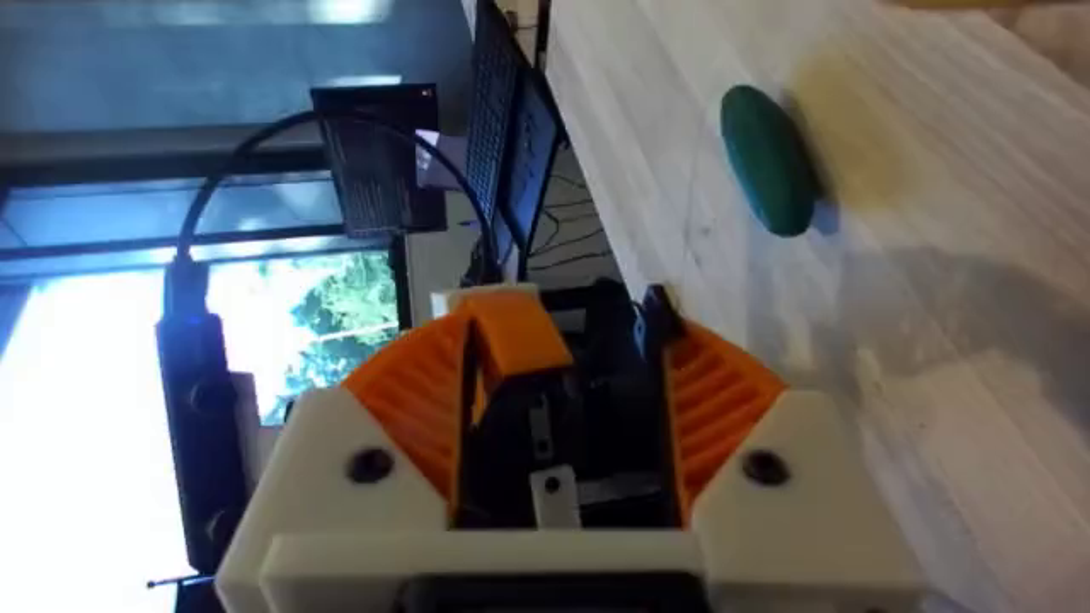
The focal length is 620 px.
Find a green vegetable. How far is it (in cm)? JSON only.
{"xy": [767, 155], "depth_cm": 29.5}
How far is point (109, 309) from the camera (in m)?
2.971
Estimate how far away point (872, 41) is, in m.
0.256
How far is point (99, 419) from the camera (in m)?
2.654
